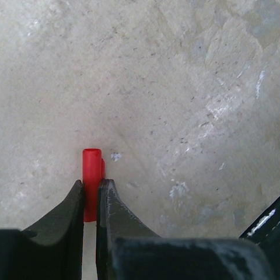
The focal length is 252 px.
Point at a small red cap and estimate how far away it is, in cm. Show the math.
Pixel: (92, 163)
Edge pixels: (93, 148), (93, 221)
Apparent span = 221 − 148 = 73 px
Physical span ≈ 4.2 cm
Depth = focal length × physical span ÷ apparent span = 252 × 4.2 ÷ 73 = 14.5 cm
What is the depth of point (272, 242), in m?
0.16
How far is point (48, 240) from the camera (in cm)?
6.6
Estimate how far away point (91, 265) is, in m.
0.16
